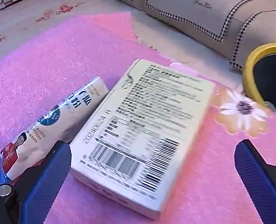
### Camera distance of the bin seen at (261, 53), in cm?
Somewhere near 31 cm.

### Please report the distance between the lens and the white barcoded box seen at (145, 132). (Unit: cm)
The camera is 15 cm from the white barcoded box seen at (145, 132).

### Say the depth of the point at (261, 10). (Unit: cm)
82 cm from the camera.

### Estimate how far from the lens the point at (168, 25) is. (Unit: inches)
Around 48 in.

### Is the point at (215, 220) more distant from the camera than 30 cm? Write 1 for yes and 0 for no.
0

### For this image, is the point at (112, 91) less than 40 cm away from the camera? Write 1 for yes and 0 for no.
1

